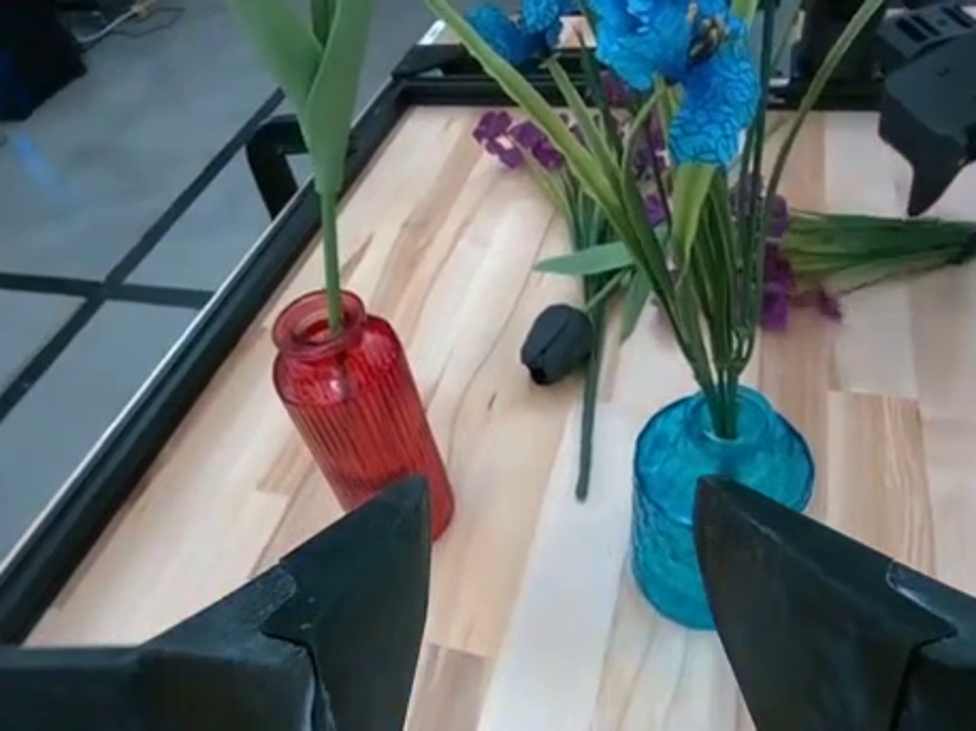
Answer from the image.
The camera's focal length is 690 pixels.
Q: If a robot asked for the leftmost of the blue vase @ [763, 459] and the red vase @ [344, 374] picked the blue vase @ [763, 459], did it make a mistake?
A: yes
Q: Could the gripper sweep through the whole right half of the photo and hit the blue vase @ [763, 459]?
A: yes
